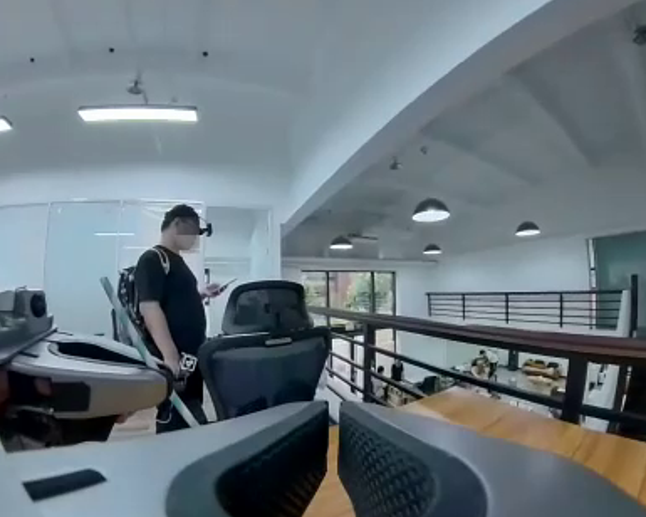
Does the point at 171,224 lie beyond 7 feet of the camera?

No.

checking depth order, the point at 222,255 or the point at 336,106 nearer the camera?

point at 336,106

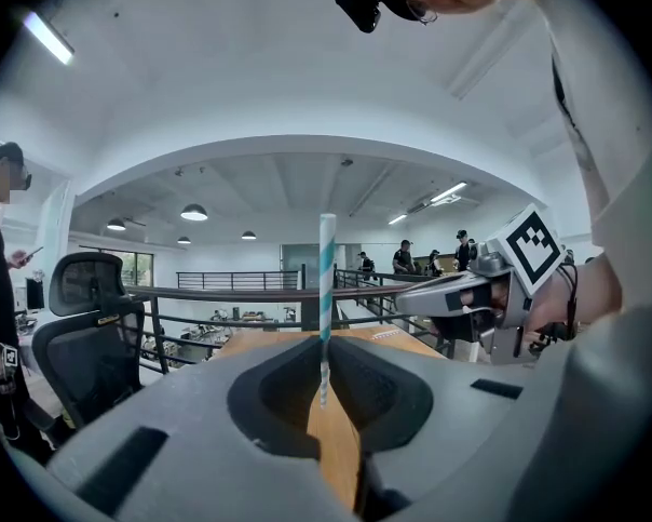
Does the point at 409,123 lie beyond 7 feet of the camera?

No.

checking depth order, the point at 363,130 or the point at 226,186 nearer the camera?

point at 363,130

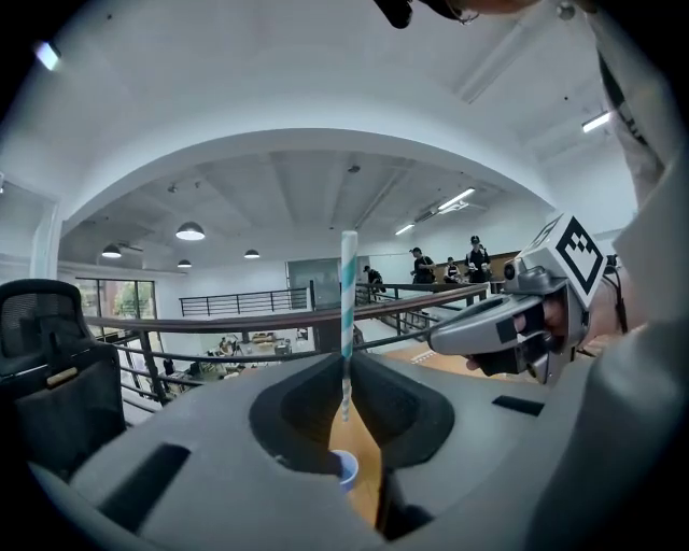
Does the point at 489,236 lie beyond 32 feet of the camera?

No.

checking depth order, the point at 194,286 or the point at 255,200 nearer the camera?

point at 255,200

